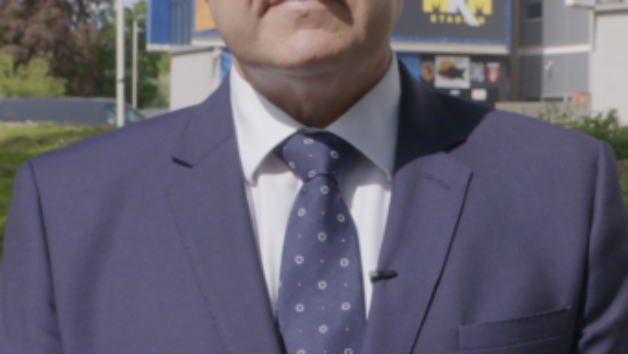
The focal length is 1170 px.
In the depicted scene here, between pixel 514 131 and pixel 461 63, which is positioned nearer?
pixel 514 131

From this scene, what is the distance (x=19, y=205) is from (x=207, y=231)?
38 centimetres

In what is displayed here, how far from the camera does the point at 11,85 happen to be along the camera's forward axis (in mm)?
59394

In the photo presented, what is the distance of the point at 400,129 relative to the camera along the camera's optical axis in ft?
7.04

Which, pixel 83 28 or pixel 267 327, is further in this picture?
pixel 83 28

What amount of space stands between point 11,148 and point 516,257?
12541 mm

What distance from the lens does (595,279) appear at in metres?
2.04

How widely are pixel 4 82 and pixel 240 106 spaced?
5947 cm

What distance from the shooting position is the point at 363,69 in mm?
2094

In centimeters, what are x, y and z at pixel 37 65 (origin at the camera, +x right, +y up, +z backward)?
(-1439, 582, -6130)

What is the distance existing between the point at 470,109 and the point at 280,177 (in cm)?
43

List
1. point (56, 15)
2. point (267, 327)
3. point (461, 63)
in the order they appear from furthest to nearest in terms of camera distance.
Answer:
point (56, 15) → point (461, 63) → point (267, 327)

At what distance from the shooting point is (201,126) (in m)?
2.18

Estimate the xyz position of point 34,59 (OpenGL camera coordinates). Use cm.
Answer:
(-1503, 630, -6320)

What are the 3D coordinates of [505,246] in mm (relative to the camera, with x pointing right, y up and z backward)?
(330, -119, -2020)

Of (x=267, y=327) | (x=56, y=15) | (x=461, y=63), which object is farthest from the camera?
(x=56, y=15)

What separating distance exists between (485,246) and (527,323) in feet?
0.49

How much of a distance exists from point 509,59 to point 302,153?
47680mm

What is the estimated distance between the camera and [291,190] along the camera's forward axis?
2.11 m

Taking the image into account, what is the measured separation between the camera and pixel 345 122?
2095 millimetres

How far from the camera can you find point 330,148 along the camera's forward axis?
206 cm

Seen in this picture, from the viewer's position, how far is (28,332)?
2.06m

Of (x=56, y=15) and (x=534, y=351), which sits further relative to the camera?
(x=56, y=15)
